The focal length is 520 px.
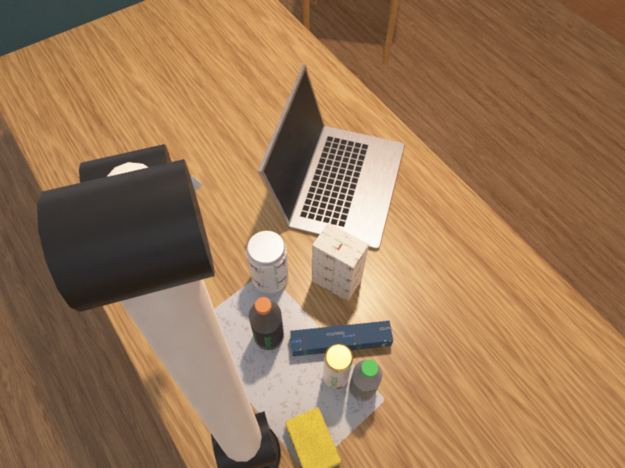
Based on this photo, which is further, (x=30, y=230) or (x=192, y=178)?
(x=30, y=230)

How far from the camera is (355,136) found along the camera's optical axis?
138.8 centimetres

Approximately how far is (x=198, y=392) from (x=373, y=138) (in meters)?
0.977

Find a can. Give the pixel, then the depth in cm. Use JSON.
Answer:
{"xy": [337, 366], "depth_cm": 95.2}

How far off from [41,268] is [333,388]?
135.7cm

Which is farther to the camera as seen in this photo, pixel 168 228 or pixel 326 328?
pixel 326 328

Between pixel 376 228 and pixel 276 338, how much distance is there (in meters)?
0.368

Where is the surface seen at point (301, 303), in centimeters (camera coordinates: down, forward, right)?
(15.4, 115.9, -2.5)

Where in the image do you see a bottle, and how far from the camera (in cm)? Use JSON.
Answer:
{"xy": [365, 380], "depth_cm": 95.4}

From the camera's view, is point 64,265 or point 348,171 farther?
point 348,171

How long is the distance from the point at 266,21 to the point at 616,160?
5.125ft

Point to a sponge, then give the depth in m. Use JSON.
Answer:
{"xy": [312, 441], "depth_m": 0.977}

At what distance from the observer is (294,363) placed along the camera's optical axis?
42.88 inches

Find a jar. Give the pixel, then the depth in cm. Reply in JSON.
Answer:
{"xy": [268, 261], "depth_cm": 104.5}

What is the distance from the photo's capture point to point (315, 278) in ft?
3.823

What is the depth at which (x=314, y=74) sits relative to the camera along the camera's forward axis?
1.522 meters

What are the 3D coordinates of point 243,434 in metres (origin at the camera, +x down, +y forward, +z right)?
(0.281, 0.729, -0.097)

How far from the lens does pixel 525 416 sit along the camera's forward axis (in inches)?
40.94

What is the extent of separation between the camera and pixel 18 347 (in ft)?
5.780

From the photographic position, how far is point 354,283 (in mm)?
1117

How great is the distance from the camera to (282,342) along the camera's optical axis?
1113 millimetres
